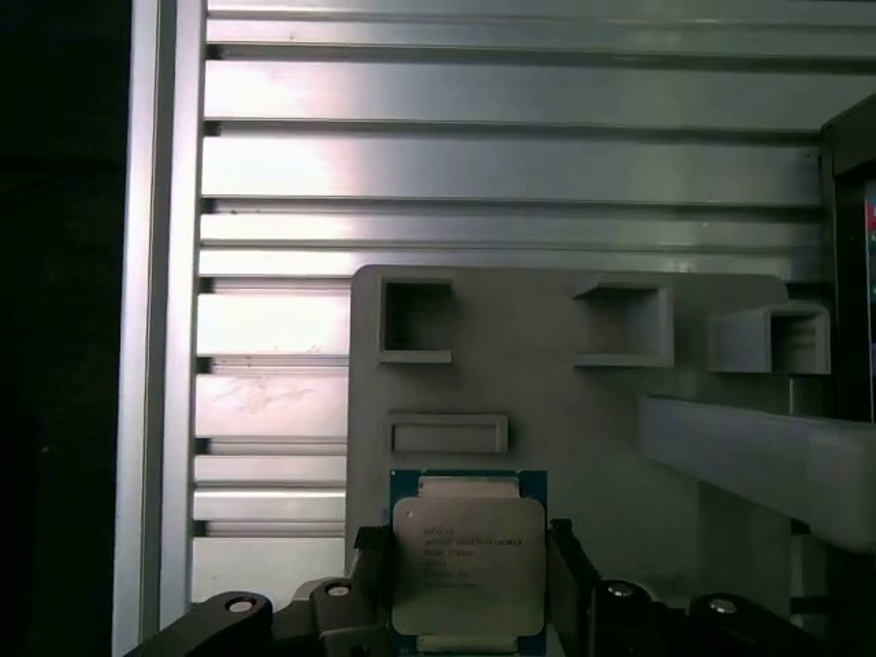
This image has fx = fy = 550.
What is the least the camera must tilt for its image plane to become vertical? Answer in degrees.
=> 86 deg.
